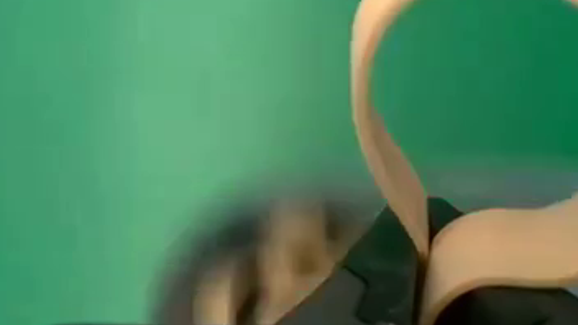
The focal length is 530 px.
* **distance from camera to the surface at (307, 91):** 30.7 centimetres
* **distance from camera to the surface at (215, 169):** 30.1 centimetres
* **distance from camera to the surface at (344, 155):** 30.2 centimetres
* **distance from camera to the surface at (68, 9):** 31.3 centimetres
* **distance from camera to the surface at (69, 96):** 30.6 centimetres
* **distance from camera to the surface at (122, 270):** 29.4 centimetres
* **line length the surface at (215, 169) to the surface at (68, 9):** 12.5 centimetres
